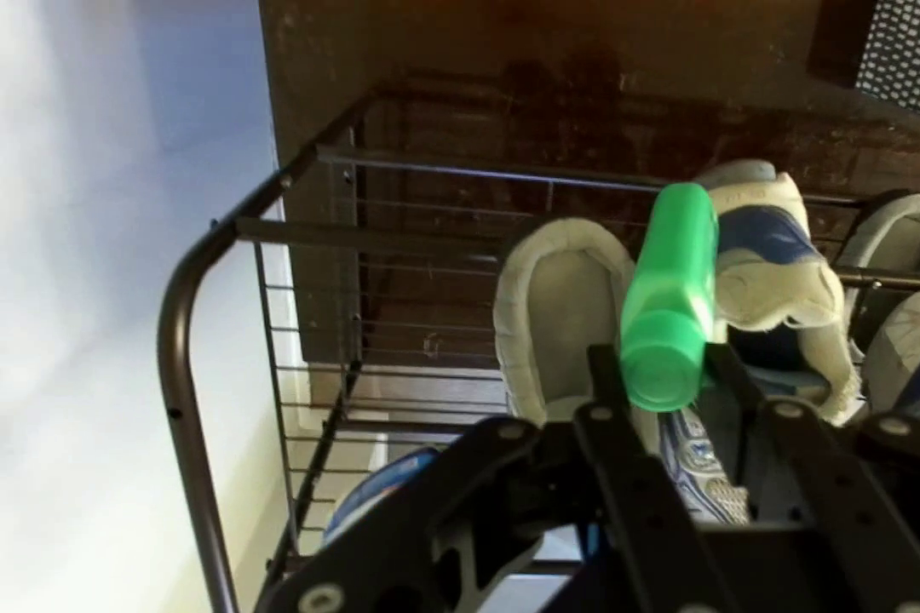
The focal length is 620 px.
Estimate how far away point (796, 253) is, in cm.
29.5
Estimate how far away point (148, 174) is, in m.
0.849
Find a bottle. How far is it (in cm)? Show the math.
Location: (672, 264)
Edge pixels: (626, 295), (713, 299)
Size in pixels = sqrt((713 - 626)^2 + (299 - 295)^2) = 87 px
Real size ≈ 2.4 cm
Depth = focal length * real size / size in pixels = 620 * 2.4 / 87 = 17.1 cm
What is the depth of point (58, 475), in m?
0.739
